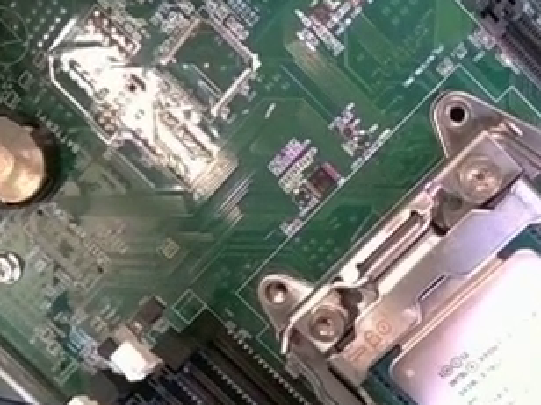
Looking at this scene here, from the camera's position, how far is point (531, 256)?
13.9 cm

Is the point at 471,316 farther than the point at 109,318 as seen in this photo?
No

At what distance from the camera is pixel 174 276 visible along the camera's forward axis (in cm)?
16.9

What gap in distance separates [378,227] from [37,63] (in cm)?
8.7

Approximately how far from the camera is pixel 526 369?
14.2 cm

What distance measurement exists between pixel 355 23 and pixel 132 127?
5.6 cm

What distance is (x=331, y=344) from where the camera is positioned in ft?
0.51

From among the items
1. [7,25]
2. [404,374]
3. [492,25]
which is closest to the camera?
[492,25]

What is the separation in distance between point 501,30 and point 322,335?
0.242ft

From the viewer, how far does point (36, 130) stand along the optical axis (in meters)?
0.17

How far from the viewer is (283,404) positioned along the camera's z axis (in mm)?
164

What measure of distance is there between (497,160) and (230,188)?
0.06 metres

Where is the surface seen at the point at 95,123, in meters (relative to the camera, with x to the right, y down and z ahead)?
(-0.040, -0.018, 0.168)

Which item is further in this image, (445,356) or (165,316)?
(165,316)

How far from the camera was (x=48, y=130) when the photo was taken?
6.69 inches

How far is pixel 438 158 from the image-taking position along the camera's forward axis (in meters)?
0.15

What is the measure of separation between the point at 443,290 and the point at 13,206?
4.04 inches

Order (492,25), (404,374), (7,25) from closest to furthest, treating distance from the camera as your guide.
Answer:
(492,25) → (404,374) → (7,25)

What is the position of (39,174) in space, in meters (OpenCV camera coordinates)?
(-0.053, -0.006, 0.168)

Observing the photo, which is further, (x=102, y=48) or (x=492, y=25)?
(x=102, y=48)

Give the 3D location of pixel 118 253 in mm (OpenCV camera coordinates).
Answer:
(-37, 13, 172)

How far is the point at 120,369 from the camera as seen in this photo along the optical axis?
0.15 metres

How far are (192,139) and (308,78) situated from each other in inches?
1.18
